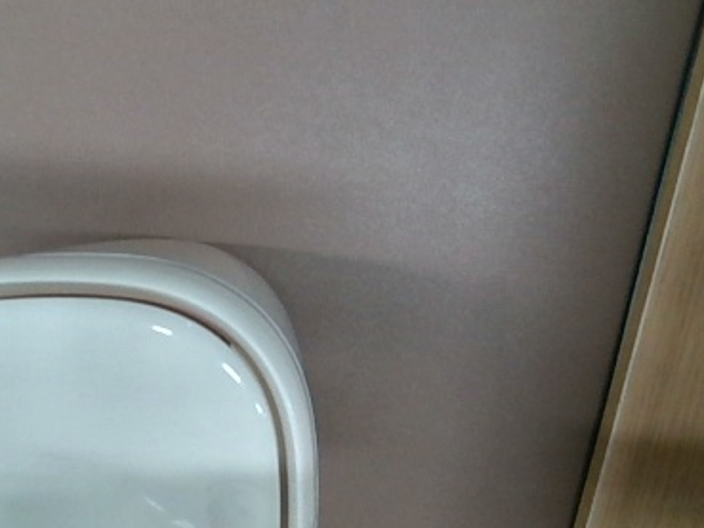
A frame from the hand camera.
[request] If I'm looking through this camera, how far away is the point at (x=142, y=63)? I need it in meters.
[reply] Approx. 0.305 m.
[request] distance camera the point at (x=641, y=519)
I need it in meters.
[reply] Approx. 0.326 m.
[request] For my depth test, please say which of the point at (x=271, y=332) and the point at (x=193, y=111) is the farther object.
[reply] The point at (x=193, y=111).
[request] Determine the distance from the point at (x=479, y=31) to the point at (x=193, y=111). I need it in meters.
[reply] Approx. 0.122 m.
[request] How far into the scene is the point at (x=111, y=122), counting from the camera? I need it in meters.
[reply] Approx. 0.306 m.
